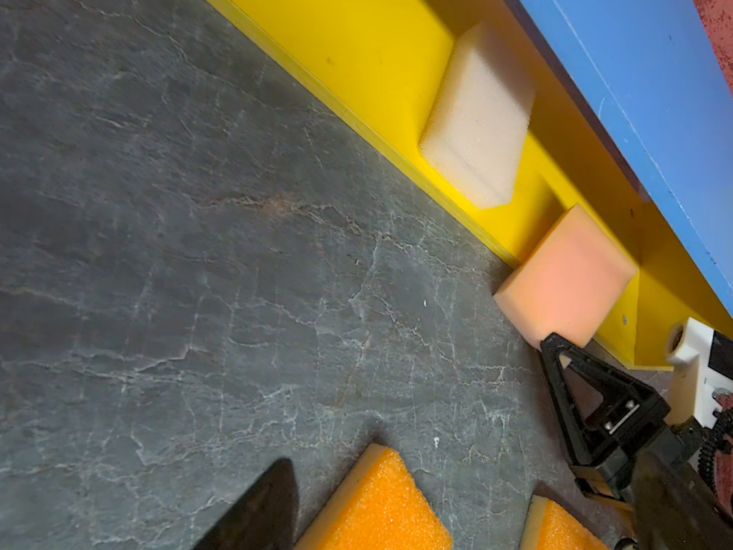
Is the spot at pixel 53,19 more in the foreground than the cream sponge @ 477,117? Format: JSON
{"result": true}
Is the spot at pixel 157,507 more in the foreground than the yellow bottom board @ 332,9? Format: JSON
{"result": true}
Is the spot at pixel 41,506 more in the foreground than the spot at pixel 240,396? Format: JSON
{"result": true}
Is the spot at pixel 585,339 more in the foreground than the spot at pixel 251,177? Format: JSON
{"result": false}
